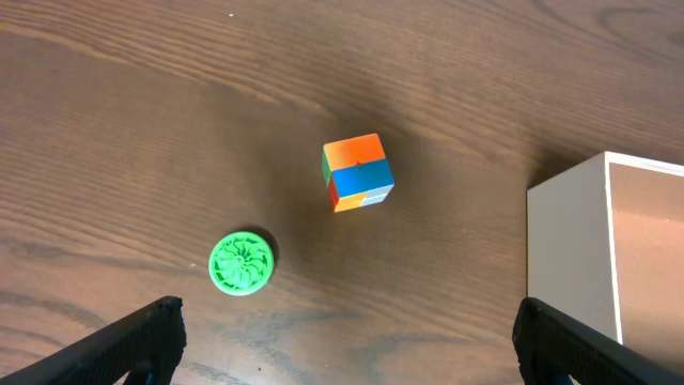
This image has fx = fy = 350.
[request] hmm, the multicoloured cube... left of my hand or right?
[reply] Confirmed: right.
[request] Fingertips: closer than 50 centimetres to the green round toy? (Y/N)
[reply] Y.
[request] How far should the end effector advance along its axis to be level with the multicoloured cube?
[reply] Something like 19.2 centimetres.
